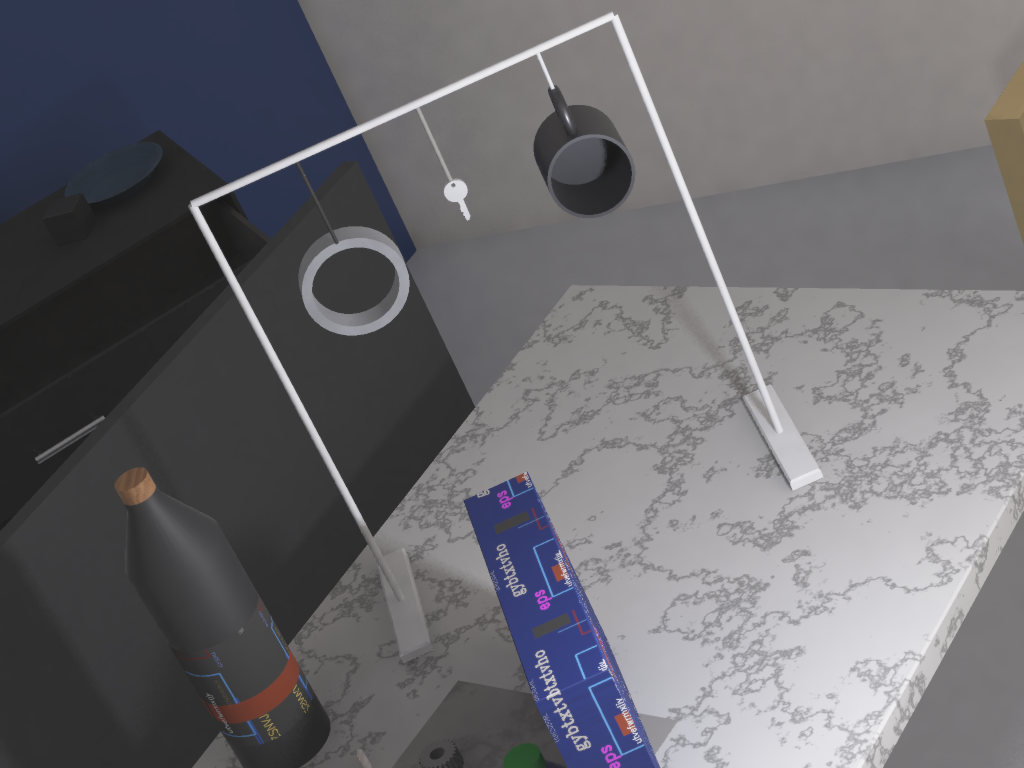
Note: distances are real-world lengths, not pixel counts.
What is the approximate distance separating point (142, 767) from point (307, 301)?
626 millimetres

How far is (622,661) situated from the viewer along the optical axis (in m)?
2.063

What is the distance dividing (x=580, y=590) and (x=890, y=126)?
8.077ft

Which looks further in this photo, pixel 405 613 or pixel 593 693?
pixel 405 613

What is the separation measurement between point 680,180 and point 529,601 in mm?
431

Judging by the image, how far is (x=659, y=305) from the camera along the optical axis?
2.502m

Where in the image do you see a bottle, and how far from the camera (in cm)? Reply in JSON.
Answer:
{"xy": [219, 629], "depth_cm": 202.6}

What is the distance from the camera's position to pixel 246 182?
1.999 m

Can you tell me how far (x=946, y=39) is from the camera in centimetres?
412.1

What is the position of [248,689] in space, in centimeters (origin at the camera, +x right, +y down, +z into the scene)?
(-22.6, 26.2, 206.0)

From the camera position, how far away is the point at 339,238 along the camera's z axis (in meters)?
2.050

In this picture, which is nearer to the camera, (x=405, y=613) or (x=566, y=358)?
(x=405, y=613)

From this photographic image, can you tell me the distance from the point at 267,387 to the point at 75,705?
0.408m

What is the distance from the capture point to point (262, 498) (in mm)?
2567

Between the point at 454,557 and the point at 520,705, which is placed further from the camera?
the point at 454,557

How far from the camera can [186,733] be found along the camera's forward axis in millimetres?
2489

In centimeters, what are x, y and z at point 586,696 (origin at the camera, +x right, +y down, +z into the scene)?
(5.4, 22.9, 175.8)

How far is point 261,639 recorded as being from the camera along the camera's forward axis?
6.746 ft
